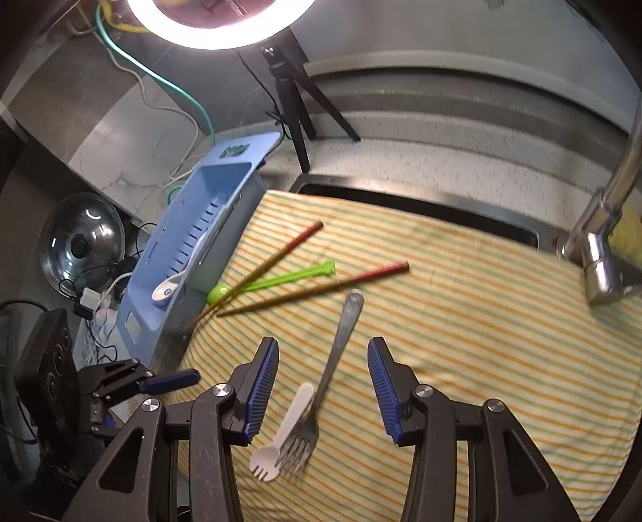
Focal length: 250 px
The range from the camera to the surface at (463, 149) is 0.28 m.
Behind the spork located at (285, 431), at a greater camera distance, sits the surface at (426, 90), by 0.05 m.
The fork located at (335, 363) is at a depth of 0.21 m.
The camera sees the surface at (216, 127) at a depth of 0.51 m.
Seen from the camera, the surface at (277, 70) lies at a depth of 0.23 m.
